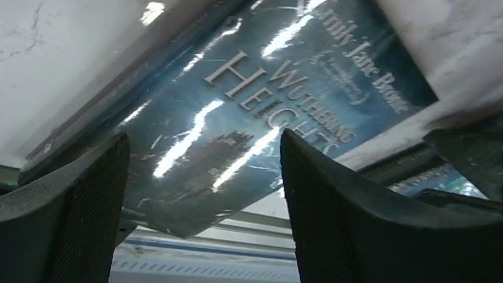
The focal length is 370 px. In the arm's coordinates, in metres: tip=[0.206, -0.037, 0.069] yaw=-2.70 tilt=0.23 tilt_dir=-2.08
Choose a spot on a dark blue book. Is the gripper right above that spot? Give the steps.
Dark blue book: pixel (309, 60)
Where the gripper would land: (188, 75)
Error right in the image ≈ 0.059 m
Error up in the image ≈ 0.002 m
Image right, in the arm's axes = (cos(yaw), sin(yaw)) = (cos(-2.70), sin(-2.70)) = (-0.904, -0.427)
Image up, in the arm's axes = (-sin(yaw), cos(yaw)) = (0.427, -0.904)
Move = error right × image right + error up × image up = 0.059 × (-0.904, -0.427) + 0.002 × (0.427, -0.904) = (-0.052, -0.027) m
New position = tip + move = (0.206, -0.037) + (-0.052, -0.027) = (0.154, -0.064) m
Distance to move = √((-0.052)² + (-0.027)²) = 0.059 m
Lined up (within 0.02 m)? 0.059 ≥ 0.02, so no
